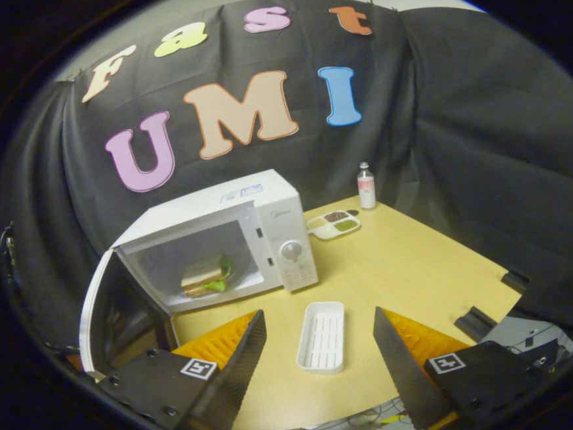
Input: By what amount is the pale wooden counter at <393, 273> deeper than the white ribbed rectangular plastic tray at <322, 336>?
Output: 106 mm
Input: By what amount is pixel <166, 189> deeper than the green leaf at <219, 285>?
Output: 255 mm
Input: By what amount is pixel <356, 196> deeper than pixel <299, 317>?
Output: 516 mm
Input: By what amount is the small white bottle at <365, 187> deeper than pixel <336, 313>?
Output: 358 mm
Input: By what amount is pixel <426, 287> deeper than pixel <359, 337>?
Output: 49 mm
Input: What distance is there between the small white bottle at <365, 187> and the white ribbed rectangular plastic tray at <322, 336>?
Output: 584 mm
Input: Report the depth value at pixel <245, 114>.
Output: 666 mm
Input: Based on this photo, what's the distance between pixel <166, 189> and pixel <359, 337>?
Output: 792 mm
